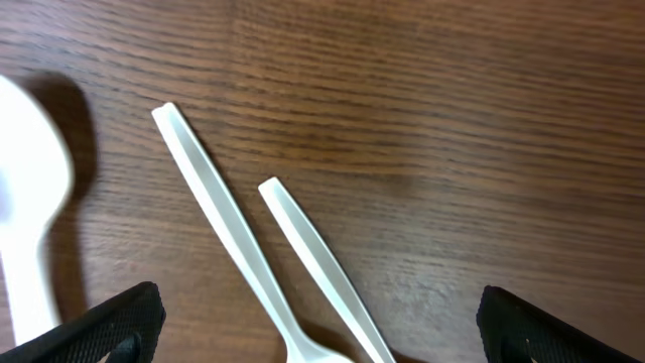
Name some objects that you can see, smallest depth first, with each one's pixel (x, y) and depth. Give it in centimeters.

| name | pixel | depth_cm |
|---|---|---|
| white plastic utensil | [36, 165] | 10.2 |
| white plastic utensil | [207, 185] | 11.6 |
| white plastic utensil | [324, 267] | 12.8 |

